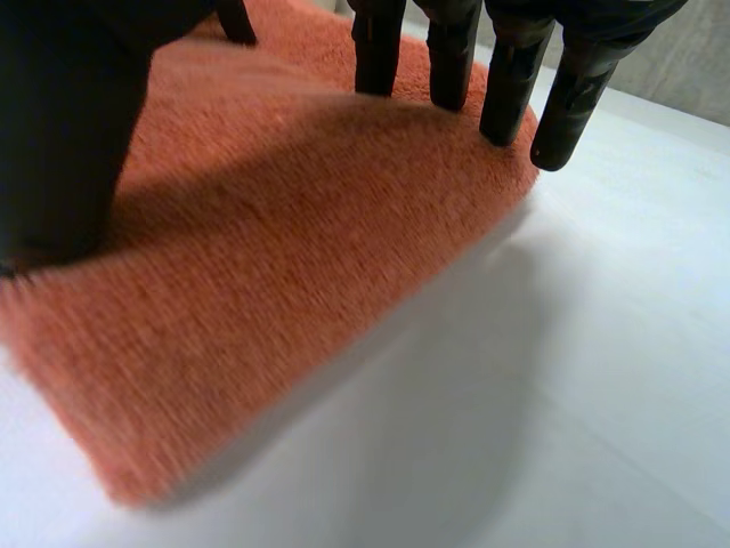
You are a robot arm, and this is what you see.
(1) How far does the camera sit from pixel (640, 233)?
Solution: 21.5 cm
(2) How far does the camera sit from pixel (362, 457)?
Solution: 10.1 cm
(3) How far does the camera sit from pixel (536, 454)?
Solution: 10.7 cm
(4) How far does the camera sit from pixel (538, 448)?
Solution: 10.8 cm
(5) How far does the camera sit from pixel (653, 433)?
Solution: 11.9 cm
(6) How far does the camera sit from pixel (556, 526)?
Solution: 9.3 cm
